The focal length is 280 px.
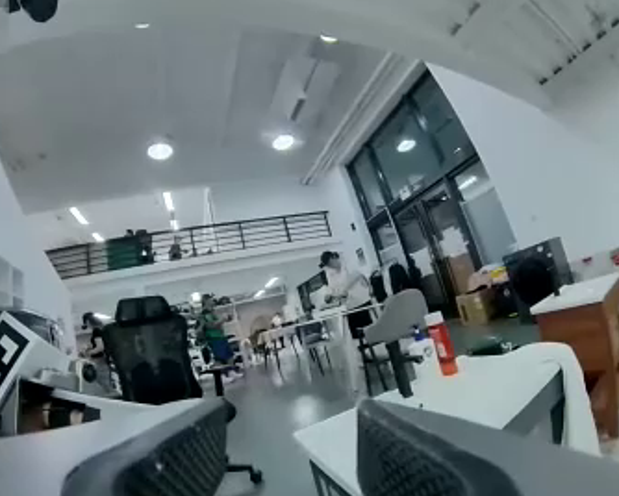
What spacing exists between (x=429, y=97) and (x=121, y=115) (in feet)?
19.777

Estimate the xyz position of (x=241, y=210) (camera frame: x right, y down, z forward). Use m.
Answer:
(-1.789, -1.026, 7.263)

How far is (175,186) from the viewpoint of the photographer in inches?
264.75

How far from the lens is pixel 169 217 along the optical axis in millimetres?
6577

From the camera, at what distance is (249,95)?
17.525ft

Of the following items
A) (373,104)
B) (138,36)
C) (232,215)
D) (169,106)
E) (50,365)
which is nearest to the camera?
(50,365)

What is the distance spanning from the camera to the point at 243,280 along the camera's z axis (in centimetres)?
664.7

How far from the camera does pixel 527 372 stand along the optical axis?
0.614 metres

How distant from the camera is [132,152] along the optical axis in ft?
17.591

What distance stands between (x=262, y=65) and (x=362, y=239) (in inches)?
180.72

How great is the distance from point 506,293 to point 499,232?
1.143m

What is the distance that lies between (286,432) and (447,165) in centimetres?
494.5

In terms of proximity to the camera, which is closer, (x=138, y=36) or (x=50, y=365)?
(x=50, y=365)

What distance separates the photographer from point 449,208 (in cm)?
505.3

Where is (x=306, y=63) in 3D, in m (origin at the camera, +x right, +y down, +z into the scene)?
(-0.002, -3.574, 4.909)

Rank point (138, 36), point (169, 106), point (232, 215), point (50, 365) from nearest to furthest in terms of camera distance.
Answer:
point (50, 365), point (138, 36), point (169, 106), point (232, 215)

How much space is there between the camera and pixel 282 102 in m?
5.682

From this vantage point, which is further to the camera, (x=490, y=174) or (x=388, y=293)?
(x=388, y=293)

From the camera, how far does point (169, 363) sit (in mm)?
1472

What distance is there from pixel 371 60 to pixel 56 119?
6.168 meters

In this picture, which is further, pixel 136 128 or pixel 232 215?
pixel 232 215

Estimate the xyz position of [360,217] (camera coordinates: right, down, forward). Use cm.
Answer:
(134.6, -80.9, 733.0)

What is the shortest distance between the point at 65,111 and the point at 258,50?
3754mm
